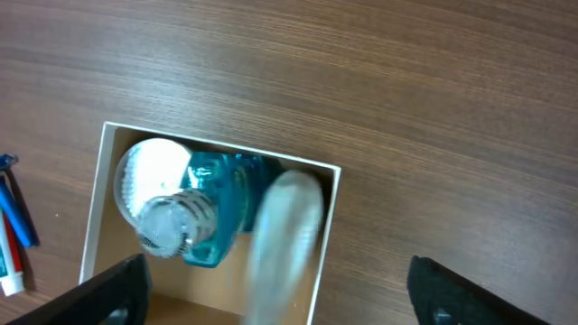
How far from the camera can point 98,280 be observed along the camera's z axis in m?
0.071

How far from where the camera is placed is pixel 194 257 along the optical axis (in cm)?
18.4

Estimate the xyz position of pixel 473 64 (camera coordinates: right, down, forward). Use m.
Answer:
(0.186, -0.096, 0.289)

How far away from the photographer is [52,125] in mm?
346

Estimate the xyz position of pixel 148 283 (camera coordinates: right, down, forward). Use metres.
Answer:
(-0.044, 0.039, 0.093)

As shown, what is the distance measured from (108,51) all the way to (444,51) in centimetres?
36.7

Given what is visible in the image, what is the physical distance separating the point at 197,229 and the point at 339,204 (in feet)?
0.625

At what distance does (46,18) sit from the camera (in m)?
0.345

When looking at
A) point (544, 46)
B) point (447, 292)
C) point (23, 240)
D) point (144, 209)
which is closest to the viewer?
point (447, 292)

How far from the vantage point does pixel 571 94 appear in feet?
0.914

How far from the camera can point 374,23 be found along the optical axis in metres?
0.300

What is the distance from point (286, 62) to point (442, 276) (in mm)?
272

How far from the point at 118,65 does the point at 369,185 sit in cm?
31.1

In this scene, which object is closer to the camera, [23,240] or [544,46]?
[544,46]

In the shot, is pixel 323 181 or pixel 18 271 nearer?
pixel 323 181

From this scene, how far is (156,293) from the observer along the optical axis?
12.96 inches

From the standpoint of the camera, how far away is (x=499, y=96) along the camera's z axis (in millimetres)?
286

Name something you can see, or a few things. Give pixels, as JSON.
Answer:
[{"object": "blurred white tube", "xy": [288, 229]}]
